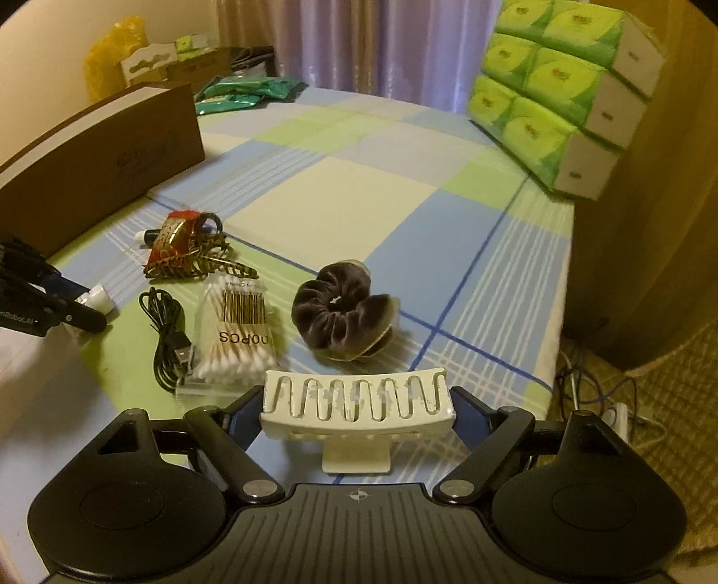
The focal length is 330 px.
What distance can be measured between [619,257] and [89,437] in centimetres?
80.7

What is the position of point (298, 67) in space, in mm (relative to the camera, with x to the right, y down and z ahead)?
(-303, -1264, 1392)

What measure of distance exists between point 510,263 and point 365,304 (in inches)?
5.95

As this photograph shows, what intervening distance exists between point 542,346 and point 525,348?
16mm

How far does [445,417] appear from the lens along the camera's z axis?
117 mm

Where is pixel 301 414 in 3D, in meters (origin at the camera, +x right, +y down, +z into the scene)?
(-0.020, 0.039, 0.121)

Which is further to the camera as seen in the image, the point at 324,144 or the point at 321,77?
the point at 321,77

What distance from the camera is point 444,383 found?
129mm

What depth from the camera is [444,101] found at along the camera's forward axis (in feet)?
4.057

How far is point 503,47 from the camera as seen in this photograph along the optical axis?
350 mm

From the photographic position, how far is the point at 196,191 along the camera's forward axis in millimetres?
349

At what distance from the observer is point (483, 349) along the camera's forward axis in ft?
0.702

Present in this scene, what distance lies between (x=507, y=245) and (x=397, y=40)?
4.469ft

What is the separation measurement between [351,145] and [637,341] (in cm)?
72.8

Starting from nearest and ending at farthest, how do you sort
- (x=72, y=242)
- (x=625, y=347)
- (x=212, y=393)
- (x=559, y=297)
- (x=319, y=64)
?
(x=212, y=393) → (x=559, y=297) → (x=72, y=242) → (x=625, y=347) → (x=319, y=64)

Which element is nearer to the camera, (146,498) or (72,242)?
(146,498)

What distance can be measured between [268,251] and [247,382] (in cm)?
13.6

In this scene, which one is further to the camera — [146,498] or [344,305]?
[344,305]

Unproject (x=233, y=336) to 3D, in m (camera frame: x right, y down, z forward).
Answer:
(-0.071, 0.015, 0.184)

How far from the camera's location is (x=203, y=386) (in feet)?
0.549

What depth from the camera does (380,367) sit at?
0.208m

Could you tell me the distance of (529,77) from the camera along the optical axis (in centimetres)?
31.8

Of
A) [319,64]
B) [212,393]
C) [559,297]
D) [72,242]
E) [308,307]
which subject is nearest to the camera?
[212,393]
